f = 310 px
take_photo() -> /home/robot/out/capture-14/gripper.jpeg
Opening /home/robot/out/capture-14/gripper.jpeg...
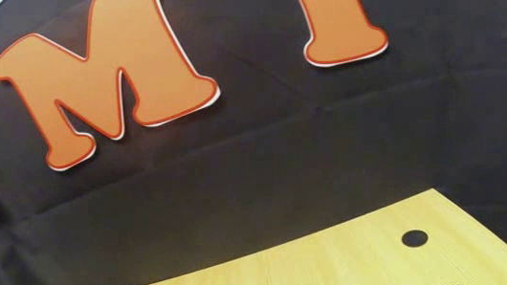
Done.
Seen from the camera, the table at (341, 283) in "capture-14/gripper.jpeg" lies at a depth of 45.8 cm.
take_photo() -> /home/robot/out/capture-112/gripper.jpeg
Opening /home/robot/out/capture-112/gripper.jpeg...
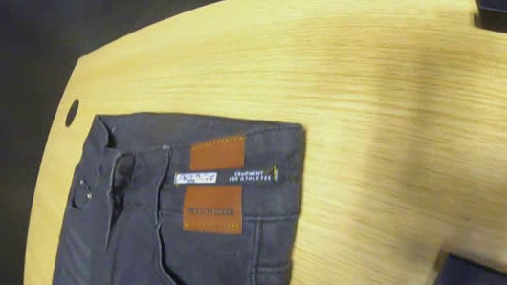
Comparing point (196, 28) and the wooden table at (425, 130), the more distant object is point (196, 28).
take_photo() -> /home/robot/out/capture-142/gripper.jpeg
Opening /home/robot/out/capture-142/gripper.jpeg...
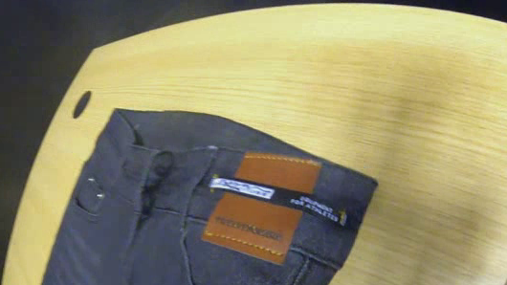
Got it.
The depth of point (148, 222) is 21.1 cm.
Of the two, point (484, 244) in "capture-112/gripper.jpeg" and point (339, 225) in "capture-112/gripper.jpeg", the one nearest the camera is point (484, 244) in "capture-112/gripper.jpeg".
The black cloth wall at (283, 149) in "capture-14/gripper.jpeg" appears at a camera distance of 54.0 cm.
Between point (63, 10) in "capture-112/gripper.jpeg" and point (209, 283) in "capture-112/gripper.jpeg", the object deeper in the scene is point (63, 10) in "capture-112/gripper.jpeg".
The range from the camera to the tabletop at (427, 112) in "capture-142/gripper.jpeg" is 15.2 cm.
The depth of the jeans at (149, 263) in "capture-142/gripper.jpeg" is 19.2 cm.
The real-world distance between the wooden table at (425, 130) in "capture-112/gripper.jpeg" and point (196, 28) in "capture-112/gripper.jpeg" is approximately 24.1 cm.
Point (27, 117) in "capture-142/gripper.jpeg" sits 44.8 cm from the camera.
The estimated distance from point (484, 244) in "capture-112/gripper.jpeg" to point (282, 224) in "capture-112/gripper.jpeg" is 10.1 cm.
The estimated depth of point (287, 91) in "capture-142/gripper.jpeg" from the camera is 21.1 cm.
